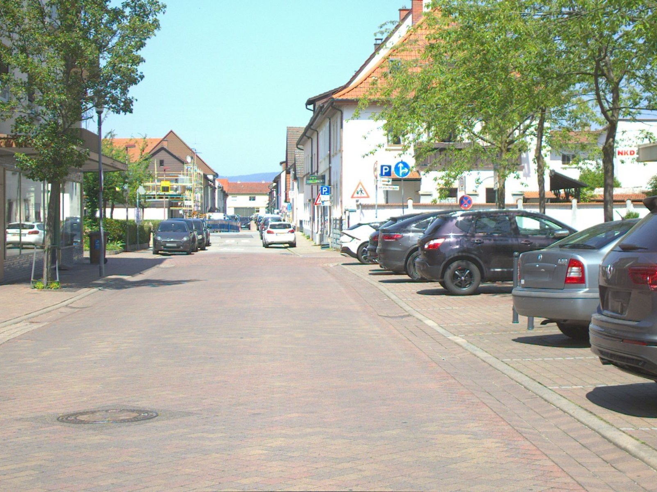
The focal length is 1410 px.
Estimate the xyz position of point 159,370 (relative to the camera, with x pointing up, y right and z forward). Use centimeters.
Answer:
(-125, -170, 1415)

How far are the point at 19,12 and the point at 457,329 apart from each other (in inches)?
561

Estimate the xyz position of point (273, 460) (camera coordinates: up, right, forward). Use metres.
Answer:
(-1.34, -0.34, 8.82)

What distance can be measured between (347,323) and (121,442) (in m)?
11.3

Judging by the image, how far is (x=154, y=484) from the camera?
8209mm

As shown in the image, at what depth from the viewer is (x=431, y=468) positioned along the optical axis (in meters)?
8.53

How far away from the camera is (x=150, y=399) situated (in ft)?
39.4

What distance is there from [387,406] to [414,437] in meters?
1.63

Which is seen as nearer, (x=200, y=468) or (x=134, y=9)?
(x=200, y=468)

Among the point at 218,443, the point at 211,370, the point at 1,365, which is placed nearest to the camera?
the point at 218,443

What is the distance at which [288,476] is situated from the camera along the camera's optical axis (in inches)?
329

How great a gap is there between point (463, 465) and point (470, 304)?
55.1 ft

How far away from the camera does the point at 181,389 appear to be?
12703mm

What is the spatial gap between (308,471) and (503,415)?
2.73 meters

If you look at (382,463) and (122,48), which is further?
(122,48)

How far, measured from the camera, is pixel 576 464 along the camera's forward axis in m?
8.68

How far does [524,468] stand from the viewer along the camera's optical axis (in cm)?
843

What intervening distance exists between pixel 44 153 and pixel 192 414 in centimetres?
2421

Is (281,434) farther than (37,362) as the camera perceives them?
No

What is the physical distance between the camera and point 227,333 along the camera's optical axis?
1844cm

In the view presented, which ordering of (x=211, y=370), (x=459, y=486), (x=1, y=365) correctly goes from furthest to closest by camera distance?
(x=1, y=365)
(x=211, y=370)
(x=459, y=486)

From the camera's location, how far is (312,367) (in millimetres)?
14399

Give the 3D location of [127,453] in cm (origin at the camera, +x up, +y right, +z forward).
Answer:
(-135, -132, 921)
